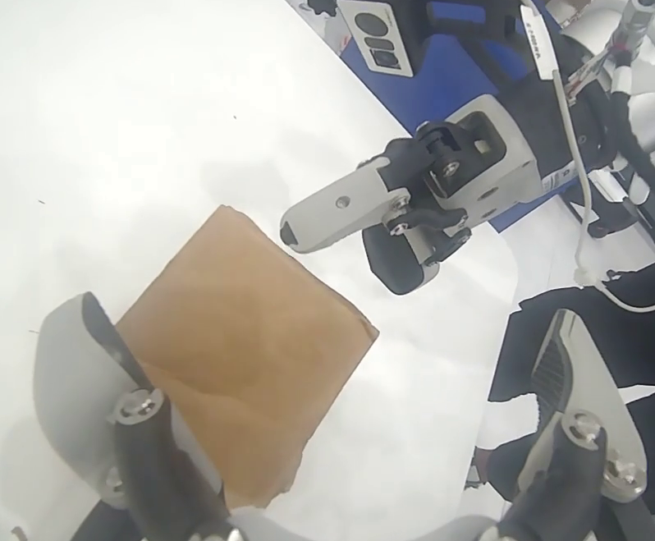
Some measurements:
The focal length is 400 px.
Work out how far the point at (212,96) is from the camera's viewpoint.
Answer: Around 354 millimetres.
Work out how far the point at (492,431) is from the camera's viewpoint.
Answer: Around 1283 millimetres.
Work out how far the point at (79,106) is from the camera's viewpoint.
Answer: Around 280 millimetres.
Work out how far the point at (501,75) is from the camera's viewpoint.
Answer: Around 531 millimetres.
